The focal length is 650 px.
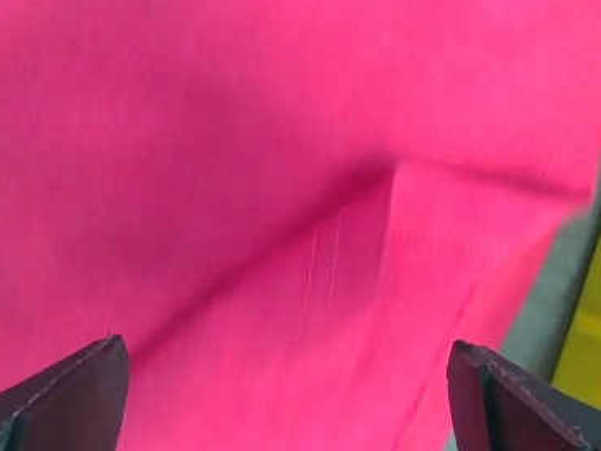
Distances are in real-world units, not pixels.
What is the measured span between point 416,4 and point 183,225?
0.307ft

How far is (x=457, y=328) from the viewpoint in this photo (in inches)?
8.67

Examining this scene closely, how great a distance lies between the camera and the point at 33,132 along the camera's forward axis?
6.06 inches

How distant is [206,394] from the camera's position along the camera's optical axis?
183mm

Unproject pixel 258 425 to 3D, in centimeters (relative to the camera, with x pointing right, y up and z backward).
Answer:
(-1.3, -6.1, -19.3)

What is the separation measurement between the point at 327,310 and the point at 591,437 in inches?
4.33

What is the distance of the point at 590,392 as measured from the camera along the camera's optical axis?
0.734 ft

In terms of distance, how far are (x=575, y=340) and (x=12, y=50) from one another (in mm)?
207

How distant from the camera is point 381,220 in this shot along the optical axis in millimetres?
193

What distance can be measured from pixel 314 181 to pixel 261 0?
0.050 metres

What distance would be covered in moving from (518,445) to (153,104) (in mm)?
116

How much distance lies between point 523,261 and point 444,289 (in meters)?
0.036

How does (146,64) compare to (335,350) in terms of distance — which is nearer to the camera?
(146,64)

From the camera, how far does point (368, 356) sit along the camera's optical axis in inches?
8.10

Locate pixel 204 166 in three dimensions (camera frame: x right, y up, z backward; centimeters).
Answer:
(-2.5, 1.5, -17.3)

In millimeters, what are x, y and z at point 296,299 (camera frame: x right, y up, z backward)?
(-1, -22, -187)

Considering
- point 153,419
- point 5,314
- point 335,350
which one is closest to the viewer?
point 5,314

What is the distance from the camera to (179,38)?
0.165 metres

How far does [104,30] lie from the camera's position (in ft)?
0.516

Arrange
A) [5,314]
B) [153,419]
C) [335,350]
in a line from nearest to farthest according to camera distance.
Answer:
[5,314] → [153,419] → [335,350]

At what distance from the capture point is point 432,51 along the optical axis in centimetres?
19.8

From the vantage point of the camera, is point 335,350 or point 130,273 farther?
point 335,350

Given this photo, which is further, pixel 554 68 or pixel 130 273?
pixel 554 68
